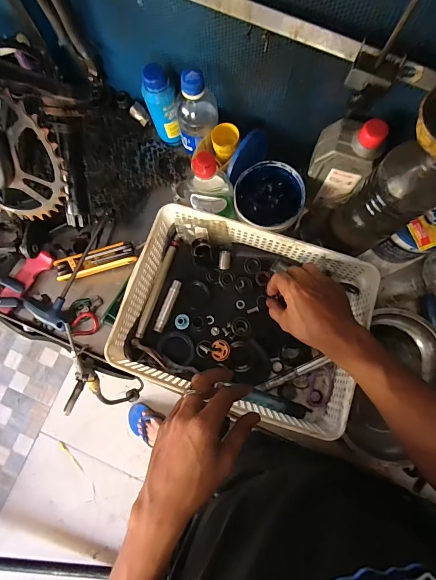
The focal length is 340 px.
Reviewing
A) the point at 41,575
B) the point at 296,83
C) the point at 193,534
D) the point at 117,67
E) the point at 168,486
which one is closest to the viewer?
the point at 168,486

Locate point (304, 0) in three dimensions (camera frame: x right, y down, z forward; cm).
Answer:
(8.6, -28.8, 34.0)

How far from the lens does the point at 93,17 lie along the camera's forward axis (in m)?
0.461

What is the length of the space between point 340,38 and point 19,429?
1536mm

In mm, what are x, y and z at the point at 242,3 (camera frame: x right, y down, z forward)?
(25, -291, 346)

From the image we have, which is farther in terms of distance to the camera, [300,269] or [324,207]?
[324,207]

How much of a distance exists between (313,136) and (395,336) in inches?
13.16

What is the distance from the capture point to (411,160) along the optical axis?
0.331 meters

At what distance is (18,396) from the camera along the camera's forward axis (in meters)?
1.336

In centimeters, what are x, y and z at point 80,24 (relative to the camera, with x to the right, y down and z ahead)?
(-19.3, -37.2, 47.9)

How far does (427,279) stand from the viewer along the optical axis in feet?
1.799

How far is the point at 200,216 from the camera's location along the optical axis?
0.510 metres

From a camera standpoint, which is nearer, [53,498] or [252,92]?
[252,92]

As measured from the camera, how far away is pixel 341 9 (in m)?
0.335

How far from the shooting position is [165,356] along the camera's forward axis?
518mm

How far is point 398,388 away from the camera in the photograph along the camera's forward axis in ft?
1.249

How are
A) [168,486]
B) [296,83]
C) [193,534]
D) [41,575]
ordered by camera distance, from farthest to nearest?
1. [41,575]
2. [296,83]
3. [193,534]
4. [168,486]

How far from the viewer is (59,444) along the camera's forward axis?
131.1 cm

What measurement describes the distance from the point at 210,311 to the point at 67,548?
123.0 cm

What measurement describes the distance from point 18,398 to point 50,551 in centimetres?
55.0

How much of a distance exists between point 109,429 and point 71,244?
0.998 m

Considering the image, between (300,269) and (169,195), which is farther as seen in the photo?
(169,195)

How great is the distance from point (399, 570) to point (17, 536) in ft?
4.869
